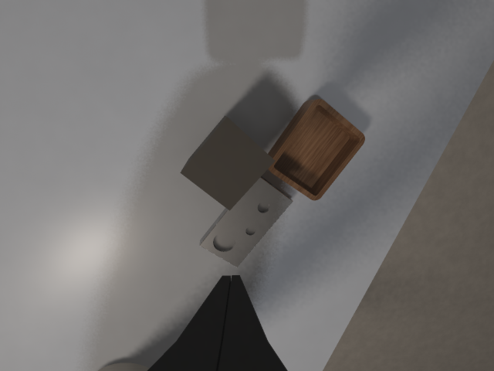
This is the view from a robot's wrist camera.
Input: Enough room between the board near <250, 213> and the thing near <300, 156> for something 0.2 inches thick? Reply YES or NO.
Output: YES
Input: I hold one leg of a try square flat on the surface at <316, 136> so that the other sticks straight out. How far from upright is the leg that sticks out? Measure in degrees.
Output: 0 deg
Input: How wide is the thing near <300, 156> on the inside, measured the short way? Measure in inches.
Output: 2.1 inches
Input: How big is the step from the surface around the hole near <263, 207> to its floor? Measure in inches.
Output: 0.2 inches
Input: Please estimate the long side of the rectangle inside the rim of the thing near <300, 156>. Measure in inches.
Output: 2.6 inches
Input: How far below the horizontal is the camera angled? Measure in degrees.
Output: 71 deg
